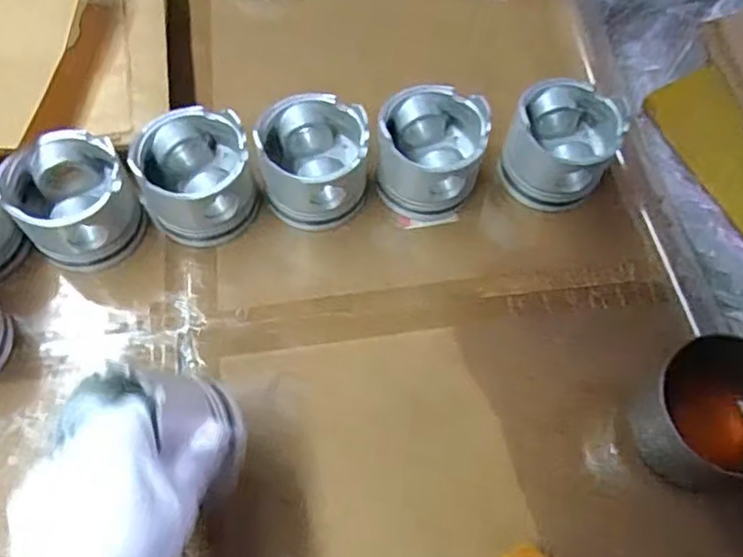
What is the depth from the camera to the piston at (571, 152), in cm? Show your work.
Opposite edges: (586, 82), (535, 208)
Real span across the view ≈ 12.2 cm
Apparent span = √((586 - 535)² + (208 - 82)²) = 136 px
Focal length ≈ 650 px
Depth = focal length × real span / apparent span = 650 × 12.2 / 136 = 58.3 cm
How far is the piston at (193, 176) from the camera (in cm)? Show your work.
Opposite edges: (193, 105), (193, 246)
Real span across the view ≈ 12.0 cm
Apparent span = 246 - 105 = 141 px
Depth = focal length × real span / apparent span = 650 × 12.0 / 141 = 55.3 cm
